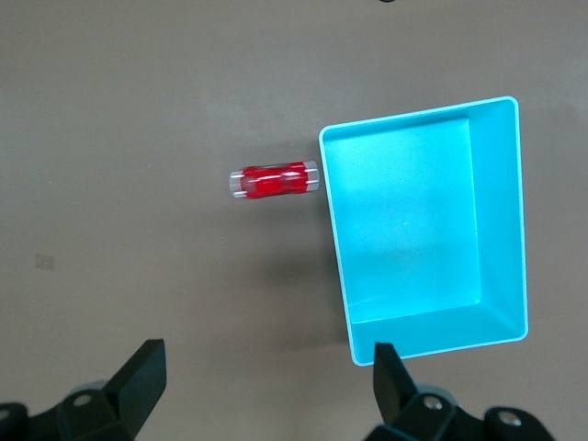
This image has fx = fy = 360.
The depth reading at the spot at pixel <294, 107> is 51.6 cm.
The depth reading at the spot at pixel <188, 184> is 53.3 cm.
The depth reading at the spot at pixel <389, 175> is 53.3 cm.
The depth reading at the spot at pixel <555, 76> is 51.2 cm.
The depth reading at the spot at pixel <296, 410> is 60.4 cm.
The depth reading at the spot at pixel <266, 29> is 49.6 cm.
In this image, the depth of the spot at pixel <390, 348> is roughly 13.9 cm.
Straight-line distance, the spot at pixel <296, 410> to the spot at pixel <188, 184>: 41.8 cm.
